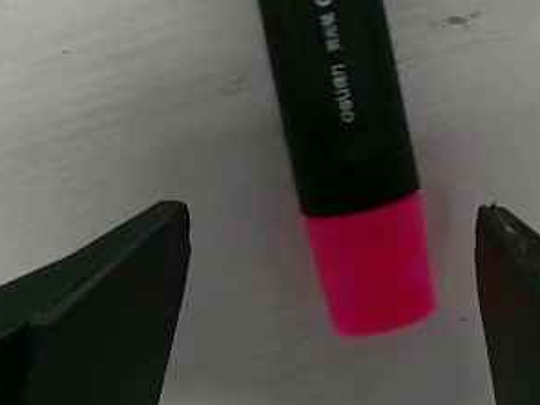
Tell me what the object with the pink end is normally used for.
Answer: It looks like a highlighter, which is normally used for marking text in a bright colour.
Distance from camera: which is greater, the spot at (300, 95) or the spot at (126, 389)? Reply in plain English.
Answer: Between the spot at (300, 95) and the spot at (126, 389), the object deeper in the scene is the spot at (300, 95).
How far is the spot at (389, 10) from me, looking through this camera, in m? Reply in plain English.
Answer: The picture puts the spot at (389, 10) at a depth of 0.154 m.
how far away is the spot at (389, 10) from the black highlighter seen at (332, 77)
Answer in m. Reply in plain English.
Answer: From the black highlighter seen at (332, 77) to the spot at (389, 10) it is 0.023 m.
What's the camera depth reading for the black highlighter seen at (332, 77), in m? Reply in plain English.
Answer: The black highlighter seen at (332, 77) lies at roughly 0.146 m from the camera.
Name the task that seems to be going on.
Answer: Picking up or placing a highlighter
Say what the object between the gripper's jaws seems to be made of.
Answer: It seems to be made of plastic.
